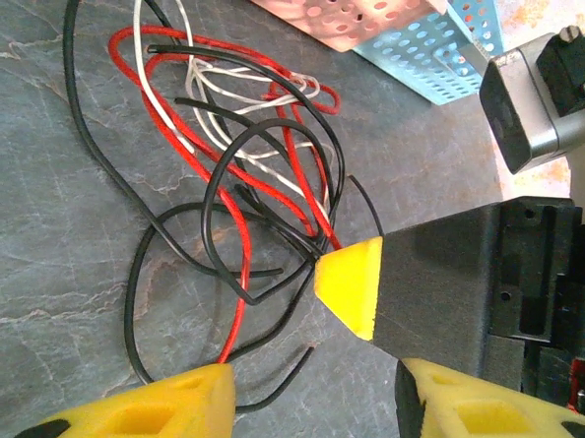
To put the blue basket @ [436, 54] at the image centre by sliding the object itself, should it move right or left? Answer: Left.
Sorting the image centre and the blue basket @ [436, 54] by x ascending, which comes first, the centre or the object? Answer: The centre.
